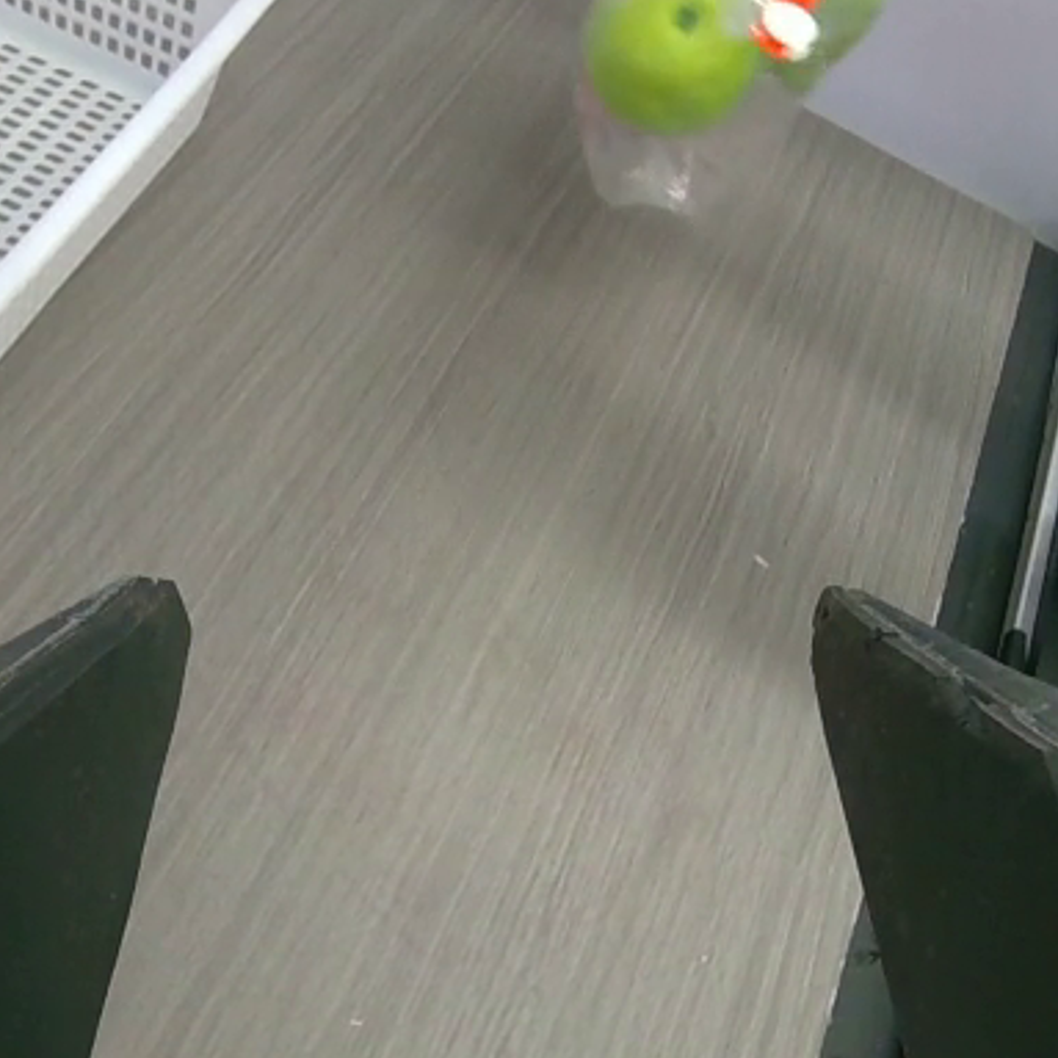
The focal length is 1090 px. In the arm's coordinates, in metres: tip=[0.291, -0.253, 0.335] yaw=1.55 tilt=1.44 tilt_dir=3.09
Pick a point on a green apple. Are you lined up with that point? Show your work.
Green apple: at (667, 64)
Where the gripper would land if lowered vertically: (332, 958)
Offset right in the picture ≈ 0.097 m
Offset up in the picture ≈ 0.313 m
Picture right, in the arm's axes = (cos(yaw), sin(yaw)) = (cos(1.55), sin(1.55)) = (0.021, 1.000)
Picture up, in the arm's axes = (-sin(yaw), cos(yaw)) = (-1.000, 0.021)
Move = offset right × picture right + offset up × picture up = 0.097 × (0.021, 1.000) + 0.313 × (-1.000, 0.021) = (-0.311, 0.104) m
Target = tip + move = (0.291, -0.253) + (-0.311, 0.104) = (-0.020, -0.149) m
Length of the move = √((-0.311)² + 0.104²) = 0.328 m
Lined up (within 0.02 m)? 0.328 ≥ 0.02, so no
